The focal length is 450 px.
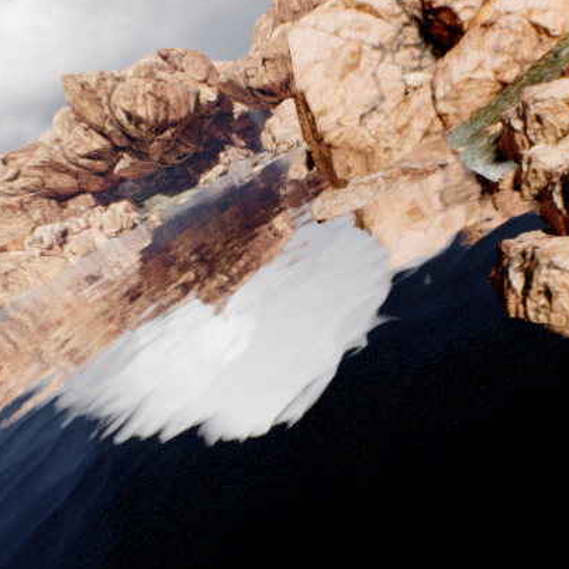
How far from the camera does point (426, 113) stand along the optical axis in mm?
50912

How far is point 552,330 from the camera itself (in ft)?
54.9

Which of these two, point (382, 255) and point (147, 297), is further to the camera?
point (147, 297)

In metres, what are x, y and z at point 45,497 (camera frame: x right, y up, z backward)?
(-12.80, -11.43, -24.64)

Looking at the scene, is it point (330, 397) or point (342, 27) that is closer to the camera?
point (330, 397)

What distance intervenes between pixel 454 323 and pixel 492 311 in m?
1.64

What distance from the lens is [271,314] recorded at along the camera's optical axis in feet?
101

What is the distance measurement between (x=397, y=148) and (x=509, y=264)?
35933mm

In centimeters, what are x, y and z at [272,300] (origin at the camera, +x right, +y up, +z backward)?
(-85, -116, -3299)

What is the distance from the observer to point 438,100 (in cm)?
4932

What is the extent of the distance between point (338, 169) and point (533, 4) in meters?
26.0

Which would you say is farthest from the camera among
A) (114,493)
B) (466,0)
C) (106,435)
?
(466,0)

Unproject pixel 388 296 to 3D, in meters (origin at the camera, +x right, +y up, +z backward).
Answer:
(5.78, -0.65, -25.08)

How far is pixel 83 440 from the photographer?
93.3 ft

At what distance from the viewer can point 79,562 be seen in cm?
1874

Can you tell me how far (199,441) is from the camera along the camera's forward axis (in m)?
22.0

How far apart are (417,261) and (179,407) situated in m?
16.3

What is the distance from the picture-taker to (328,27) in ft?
193

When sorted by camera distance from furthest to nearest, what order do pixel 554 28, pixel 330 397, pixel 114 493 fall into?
pixel 554 28 > pixel 114 493 > pixel 330 397

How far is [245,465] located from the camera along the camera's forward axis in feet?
61.8

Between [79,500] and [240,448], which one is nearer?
[240,448]

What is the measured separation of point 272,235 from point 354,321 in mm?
26211

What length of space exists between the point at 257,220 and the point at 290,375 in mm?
39744
